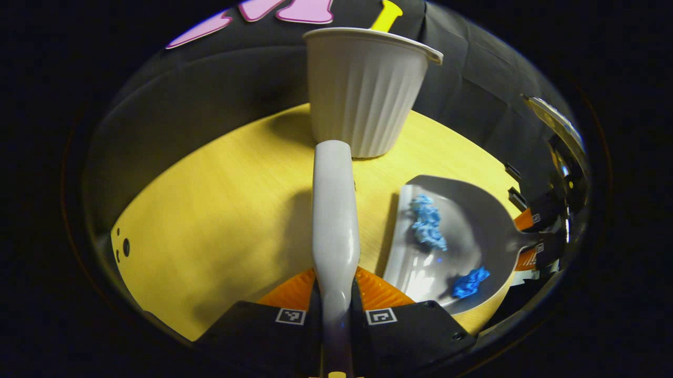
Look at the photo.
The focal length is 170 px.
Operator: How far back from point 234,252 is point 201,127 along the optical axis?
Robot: Depth difference is 65 millimetres.
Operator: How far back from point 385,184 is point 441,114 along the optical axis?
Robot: Depth difference is 196 millimetres.
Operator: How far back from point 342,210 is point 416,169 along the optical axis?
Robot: Depth difference is 157 millimetres.
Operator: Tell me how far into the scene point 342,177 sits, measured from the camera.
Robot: Roughly 126 millimetres from the viewpoint.
